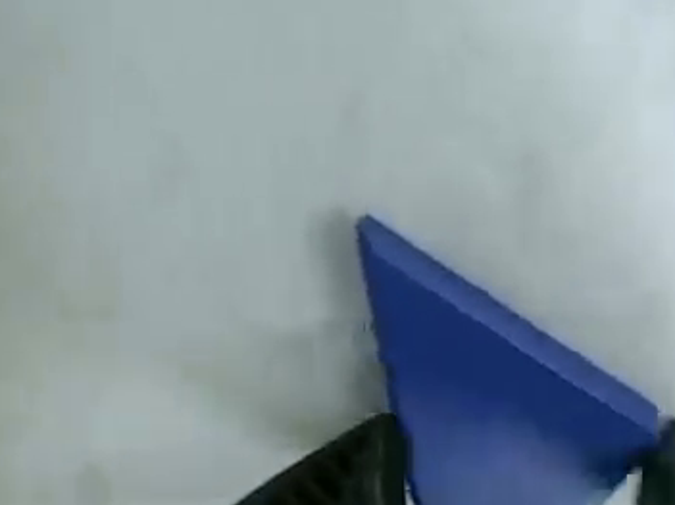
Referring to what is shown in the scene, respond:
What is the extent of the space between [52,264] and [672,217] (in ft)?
0.256

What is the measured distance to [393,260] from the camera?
10.5 cm

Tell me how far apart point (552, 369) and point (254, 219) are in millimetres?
42

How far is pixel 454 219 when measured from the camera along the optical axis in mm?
106

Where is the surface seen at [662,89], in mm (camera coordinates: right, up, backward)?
(37, 19, -97)

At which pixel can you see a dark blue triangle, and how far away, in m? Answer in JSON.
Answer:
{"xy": [495, 417], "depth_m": 0.111}

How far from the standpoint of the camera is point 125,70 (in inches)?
4.16

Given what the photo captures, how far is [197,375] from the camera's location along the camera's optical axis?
0.120 metres

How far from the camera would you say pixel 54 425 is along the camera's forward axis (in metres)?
0.126

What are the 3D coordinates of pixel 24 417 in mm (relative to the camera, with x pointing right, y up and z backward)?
(-43, -23, -126)

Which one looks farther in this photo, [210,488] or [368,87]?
[210,488]

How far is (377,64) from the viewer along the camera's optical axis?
3.97 inches

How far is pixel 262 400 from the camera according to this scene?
0.120 m

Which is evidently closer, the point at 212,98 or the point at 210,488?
the point at 212,98

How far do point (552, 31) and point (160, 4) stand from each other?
1.72 inches

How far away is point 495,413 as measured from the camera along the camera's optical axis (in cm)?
11.1

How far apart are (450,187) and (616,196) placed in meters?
0.020
